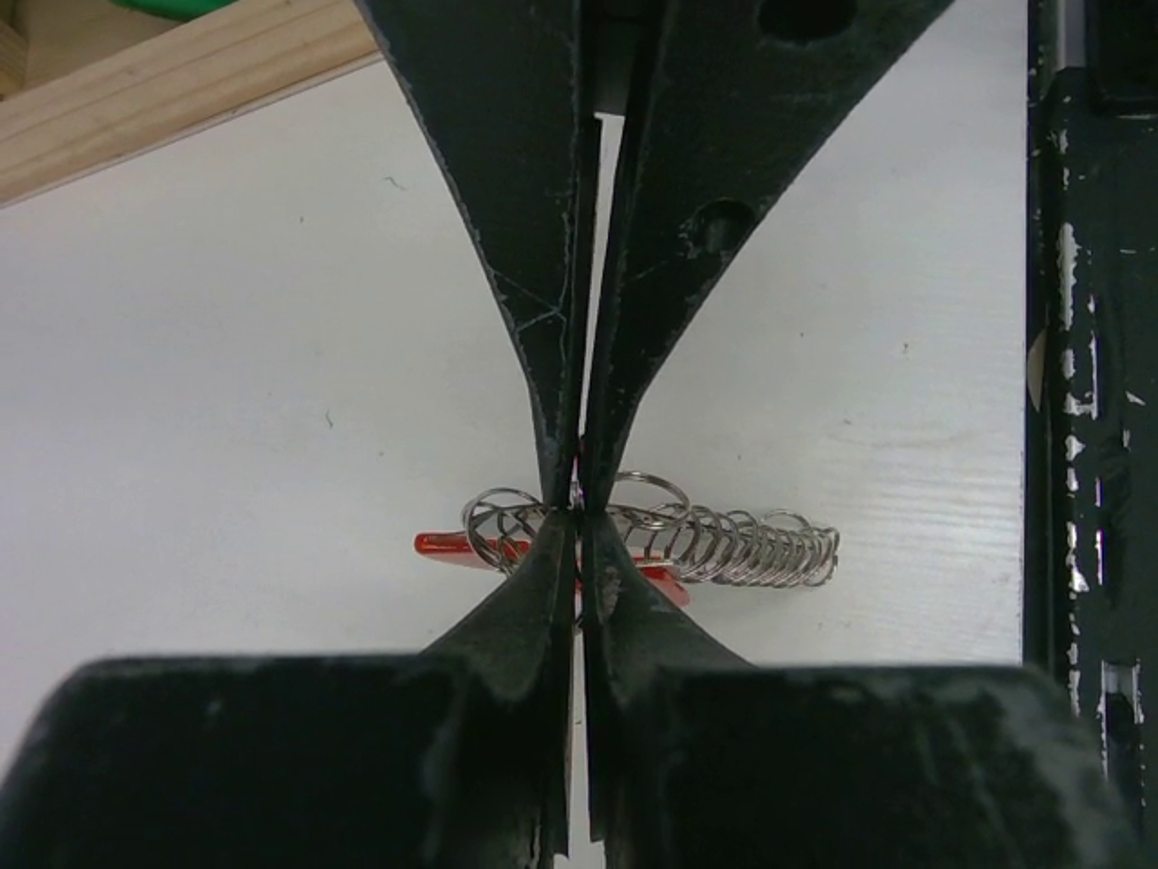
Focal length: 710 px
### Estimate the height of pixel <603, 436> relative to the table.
Its height is 17.1cm.

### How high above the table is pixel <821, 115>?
It's 22.9cm up.

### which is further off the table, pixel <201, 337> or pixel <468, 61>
Pixel <468, 61> is higher.

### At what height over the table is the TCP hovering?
The drop is 14.4cm.

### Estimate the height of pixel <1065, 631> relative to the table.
It's 0.0cm up.

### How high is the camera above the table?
The camera is at 28.6cm.

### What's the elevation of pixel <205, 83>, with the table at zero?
It's 2.7cm up.

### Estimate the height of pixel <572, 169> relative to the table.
It's 22.4cm up.

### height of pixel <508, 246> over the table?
It's 21.3cm up.

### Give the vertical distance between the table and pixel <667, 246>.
Its height is 21.0cm.

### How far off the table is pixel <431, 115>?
Its height is 23.4cm.

